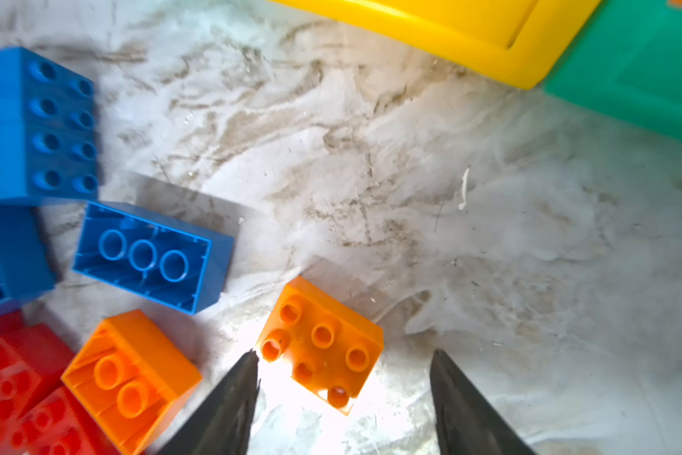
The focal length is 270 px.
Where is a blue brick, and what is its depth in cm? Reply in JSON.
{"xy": [165, 259], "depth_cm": 12.1}
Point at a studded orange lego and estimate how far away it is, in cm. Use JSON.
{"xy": [317, 336], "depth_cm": 10.6}
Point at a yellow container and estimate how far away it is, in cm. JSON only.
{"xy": [500, 24], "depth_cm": 8.7}
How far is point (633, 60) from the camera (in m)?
0.08
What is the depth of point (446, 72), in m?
0.13
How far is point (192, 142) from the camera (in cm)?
14.3
